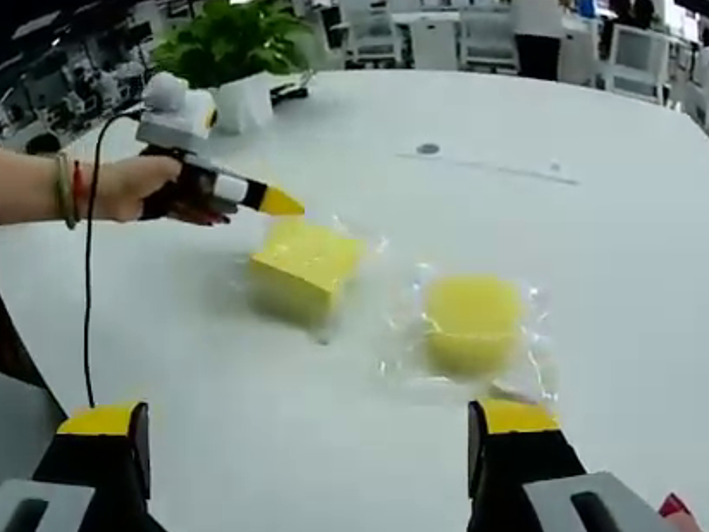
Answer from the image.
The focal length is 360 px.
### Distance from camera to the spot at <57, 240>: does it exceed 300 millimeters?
Yep.

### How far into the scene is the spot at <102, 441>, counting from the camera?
71 millimeters.

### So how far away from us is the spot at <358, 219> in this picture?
449 millimeters.

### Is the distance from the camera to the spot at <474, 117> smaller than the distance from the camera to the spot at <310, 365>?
Nope.

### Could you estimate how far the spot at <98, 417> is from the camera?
80 millimeters.

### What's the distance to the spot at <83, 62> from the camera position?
3653 millimeters.

